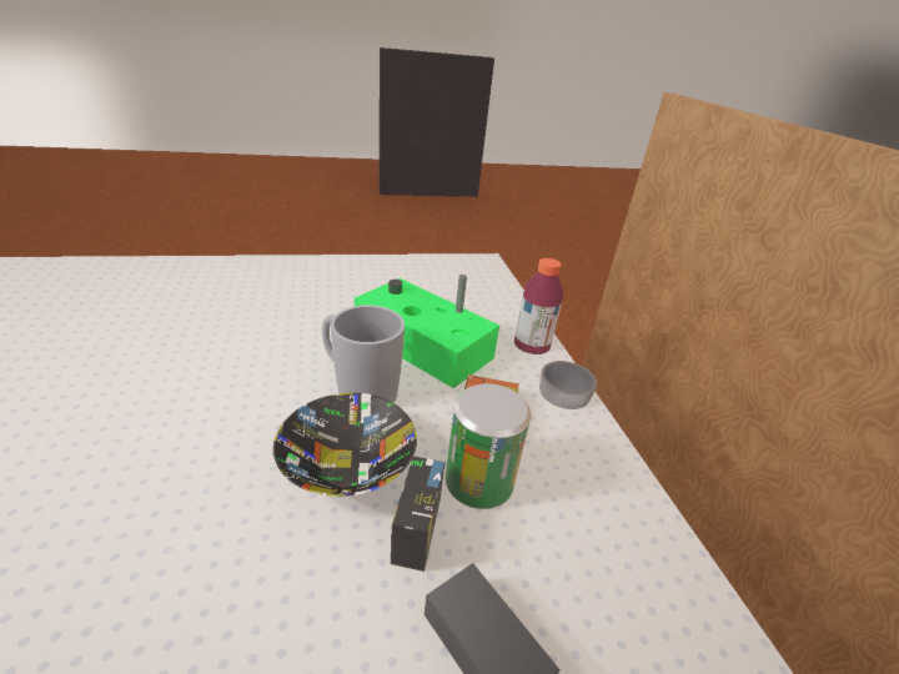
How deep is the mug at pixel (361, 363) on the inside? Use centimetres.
10.4 cm
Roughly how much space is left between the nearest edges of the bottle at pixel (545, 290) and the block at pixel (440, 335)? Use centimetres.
5.0 cm
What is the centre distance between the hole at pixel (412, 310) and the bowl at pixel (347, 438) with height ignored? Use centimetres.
24.6 cm
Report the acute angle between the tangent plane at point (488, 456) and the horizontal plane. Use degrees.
90°
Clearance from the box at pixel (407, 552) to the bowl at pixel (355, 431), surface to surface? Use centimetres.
0.4 cm
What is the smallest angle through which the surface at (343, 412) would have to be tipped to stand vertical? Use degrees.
45°
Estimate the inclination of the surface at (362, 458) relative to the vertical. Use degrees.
89°
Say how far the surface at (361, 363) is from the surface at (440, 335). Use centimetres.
13.8 cm
